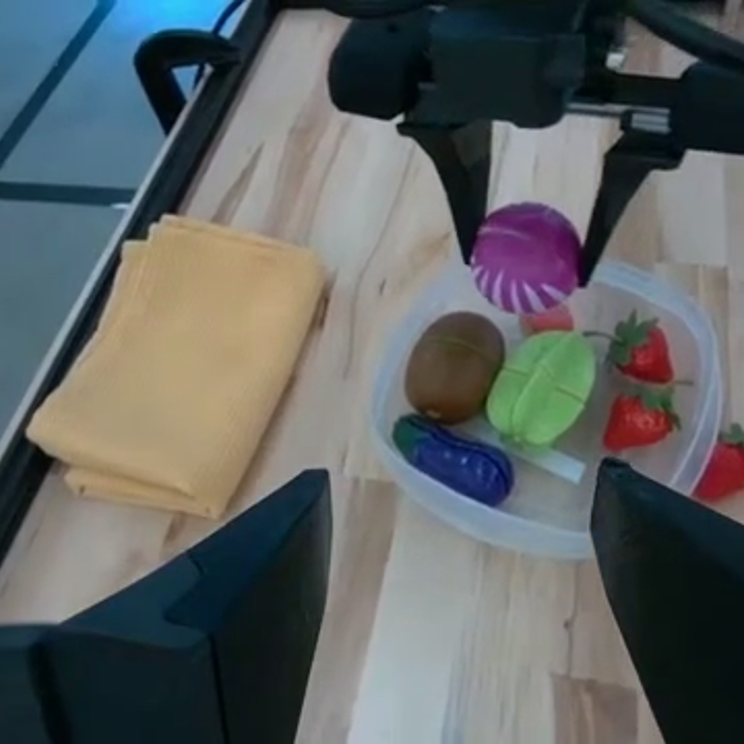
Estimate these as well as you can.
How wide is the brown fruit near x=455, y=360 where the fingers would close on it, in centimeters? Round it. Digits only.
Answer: 5
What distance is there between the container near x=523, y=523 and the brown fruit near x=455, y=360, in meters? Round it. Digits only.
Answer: 0.10
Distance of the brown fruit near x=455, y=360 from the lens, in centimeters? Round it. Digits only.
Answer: 36
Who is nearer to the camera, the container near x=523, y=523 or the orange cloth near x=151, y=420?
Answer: container
